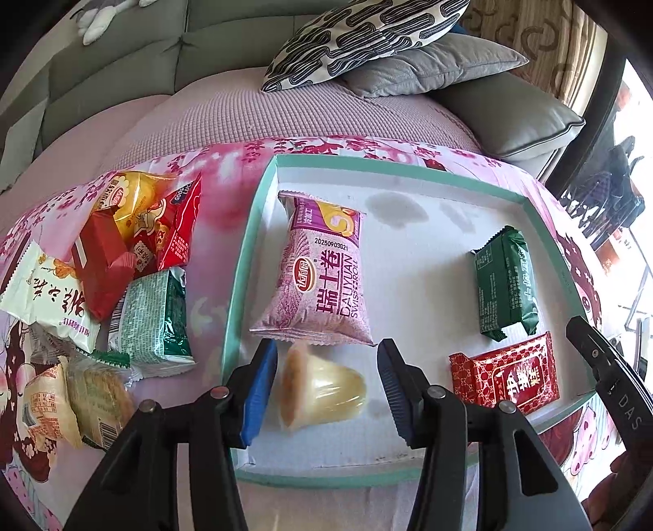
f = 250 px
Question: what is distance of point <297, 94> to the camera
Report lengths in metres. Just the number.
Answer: 0.333

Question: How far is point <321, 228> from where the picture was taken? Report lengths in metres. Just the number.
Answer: 0.141

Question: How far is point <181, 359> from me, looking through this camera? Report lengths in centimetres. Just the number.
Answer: 11.6

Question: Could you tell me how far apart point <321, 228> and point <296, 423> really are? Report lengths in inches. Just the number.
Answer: 4.1

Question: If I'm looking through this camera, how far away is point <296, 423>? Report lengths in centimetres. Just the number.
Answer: 10.1

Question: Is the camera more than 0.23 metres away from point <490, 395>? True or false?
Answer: False

